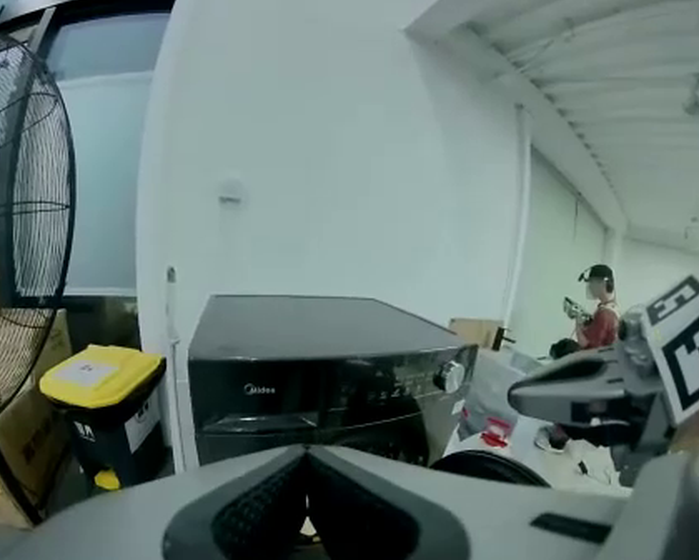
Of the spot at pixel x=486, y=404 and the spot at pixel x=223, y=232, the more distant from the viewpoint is the spot at pixel x=486, y=404.
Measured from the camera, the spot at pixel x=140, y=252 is 0.779 metres away.
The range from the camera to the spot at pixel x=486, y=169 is 1.587 metres.
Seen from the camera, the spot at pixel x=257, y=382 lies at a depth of 0.325 metres.
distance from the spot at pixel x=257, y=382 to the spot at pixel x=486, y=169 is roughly 1.871 metres
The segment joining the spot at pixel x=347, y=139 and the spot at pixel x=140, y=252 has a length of 1.024 metres.
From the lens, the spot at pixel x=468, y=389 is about 0.553 metres away.
